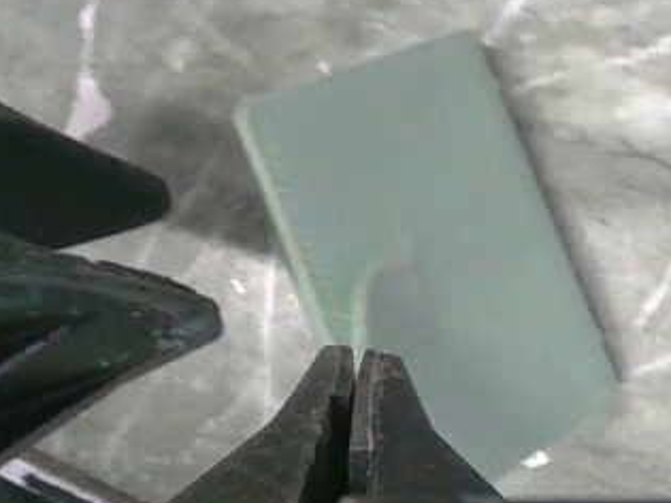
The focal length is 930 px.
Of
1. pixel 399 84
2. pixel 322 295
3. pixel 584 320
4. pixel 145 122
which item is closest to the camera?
pixel 322 295

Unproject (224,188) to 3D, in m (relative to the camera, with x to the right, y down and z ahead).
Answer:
(-0.034, -0.020, 0.291)

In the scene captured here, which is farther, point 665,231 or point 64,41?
point 64,41

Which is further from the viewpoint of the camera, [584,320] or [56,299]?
[584,320]

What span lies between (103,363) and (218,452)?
3.76 inches

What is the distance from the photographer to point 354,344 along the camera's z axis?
198mm

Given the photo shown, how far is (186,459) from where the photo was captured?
31.9 centimetres

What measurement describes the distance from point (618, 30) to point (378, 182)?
3.04 inches

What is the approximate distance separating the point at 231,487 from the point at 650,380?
0.596ft

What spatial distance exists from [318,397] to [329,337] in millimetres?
78

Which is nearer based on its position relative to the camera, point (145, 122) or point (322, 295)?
point (322, 295)

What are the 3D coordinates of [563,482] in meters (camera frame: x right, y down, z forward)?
(0.066, 0.066, 0.261)

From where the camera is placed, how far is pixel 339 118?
0.208 m

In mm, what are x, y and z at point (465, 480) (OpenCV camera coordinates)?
(13, 22, 89)

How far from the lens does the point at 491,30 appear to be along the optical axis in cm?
24.5

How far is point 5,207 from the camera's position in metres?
0.263

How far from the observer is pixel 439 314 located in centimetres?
21.3

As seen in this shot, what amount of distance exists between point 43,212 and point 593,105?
0.155 metres

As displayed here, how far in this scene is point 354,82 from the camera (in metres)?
0.212

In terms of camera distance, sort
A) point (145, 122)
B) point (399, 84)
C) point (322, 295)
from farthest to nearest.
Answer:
point (145, 122) → point (399, 84) → point (322, 295)

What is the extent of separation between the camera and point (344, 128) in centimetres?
20.8

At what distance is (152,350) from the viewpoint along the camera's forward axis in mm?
232

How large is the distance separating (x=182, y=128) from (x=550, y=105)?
117 millimetres
